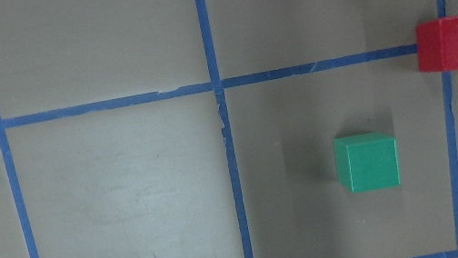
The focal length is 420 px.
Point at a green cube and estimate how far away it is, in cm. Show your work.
Location: (366, 158)
Opposite edges: (336, 166), (397, 157)
Apparent size = √((397 − 336)² + (166 − 157)²) = 62 px
Physical size ≈ 6.4 cm
Distance = focal length × physical size ÷ apparent size = 420 × 6.4 ÷ 62 = 43.4 cm
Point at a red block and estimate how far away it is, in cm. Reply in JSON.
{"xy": [453, 43], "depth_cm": 40.4}
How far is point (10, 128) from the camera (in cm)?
46.2
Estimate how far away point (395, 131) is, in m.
0.47
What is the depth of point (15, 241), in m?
0.48
